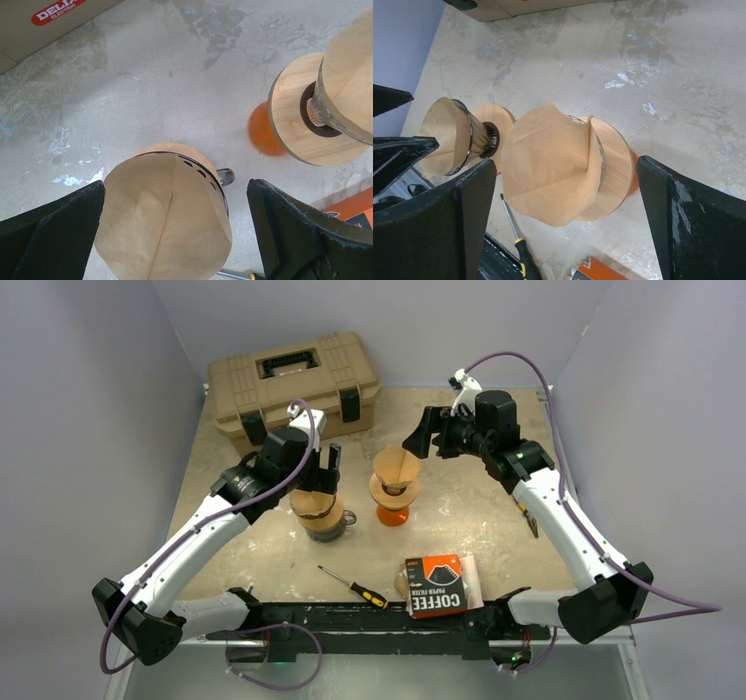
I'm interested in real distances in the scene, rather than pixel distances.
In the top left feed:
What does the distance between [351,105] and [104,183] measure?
0.618 ft

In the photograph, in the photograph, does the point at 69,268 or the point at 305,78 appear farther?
the point at 305,78

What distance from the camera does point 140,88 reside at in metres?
0.383

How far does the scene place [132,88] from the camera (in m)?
0.382

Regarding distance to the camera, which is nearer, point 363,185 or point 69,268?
point 69,268

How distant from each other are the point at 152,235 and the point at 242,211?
222mm

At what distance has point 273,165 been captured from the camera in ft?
1.276

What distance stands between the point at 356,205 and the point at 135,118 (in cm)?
35.4

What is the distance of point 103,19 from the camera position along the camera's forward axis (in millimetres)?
387

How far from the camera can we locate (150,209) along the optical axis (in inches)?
7.55

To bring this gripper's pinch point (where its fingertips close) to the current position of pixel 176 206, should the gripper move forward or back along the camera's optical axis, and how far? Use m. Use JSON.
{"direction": "forward", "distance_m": 0.044}

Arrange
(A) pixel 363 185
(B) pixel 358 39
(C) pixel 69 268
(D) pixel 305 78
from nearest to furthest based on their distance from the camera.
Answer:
(C) pixel 69 268 → (B) pixel 358 39 → (D) pixel 305 78 → (A) pixel 363 185

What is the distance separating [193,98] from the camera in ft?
1.273

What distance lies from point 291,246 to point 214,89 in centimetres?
32.5

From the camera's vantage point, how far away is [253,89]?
39.7 cm

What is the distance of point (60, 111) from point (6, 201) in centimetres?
14.7

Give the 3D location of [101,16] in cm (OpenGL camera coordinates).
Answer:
(-13.1, 18.8, -38.7)

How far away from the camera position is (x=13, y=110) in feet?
1.202

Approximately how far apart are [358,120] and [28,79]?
412mm

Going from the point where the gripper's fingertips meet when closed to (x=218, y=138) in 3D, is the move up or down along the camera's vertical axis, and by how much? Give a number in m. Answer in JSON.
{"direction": "up", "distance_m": 0.028}

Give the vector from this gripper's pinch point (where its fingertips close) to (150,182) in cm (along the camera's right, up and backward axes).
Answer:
(-2.4, -0.7, -4.5)

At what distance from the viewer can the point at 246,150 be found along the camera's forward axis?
0.388 m

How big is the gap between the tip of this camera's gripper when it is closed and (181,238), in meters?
0.065

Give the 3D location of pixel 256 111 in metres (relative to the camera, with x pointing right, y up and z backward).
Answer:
(0.111, 0.045, -0.393)

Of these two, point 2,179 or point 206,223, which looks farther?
point 2,179

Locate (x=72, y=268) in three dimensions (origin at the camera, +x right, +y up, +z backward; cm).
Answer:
(-4.8, -5.4, -10.6)

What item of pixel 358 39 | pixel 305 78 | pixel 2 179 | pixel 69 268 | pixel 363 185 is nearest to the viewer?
pixel 69 268
